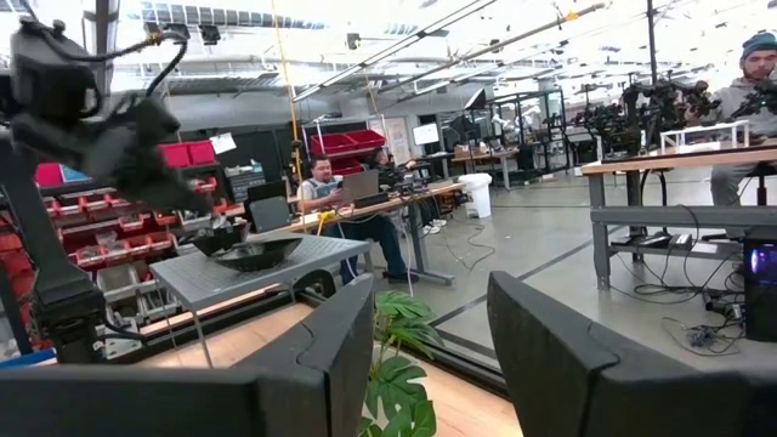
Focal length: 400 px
end effector approach offset of the plant ... 212 millimetres.
Cam-frame fingertip up/down to face the plant ... Down.
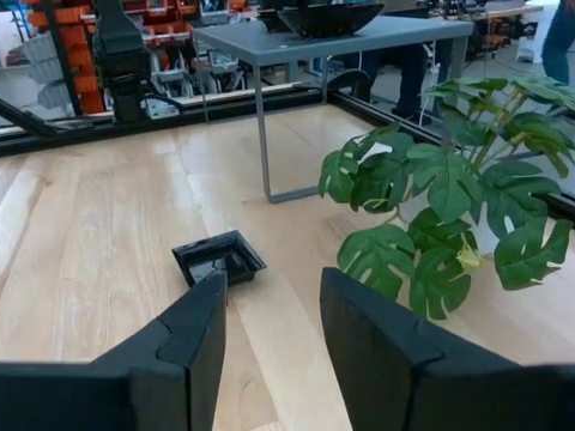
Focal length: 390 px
end effector approach offset of the small square black plate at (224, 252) ... 204 millimetres.
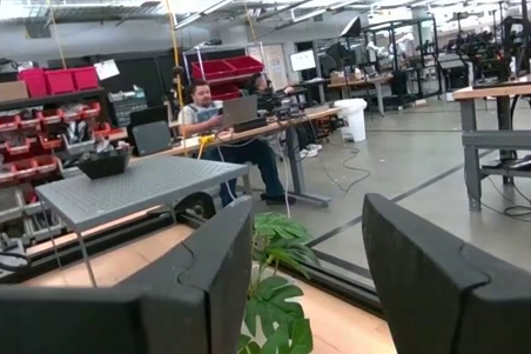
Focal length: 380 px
end effector approach offset of the plant ... 216 millimetres.
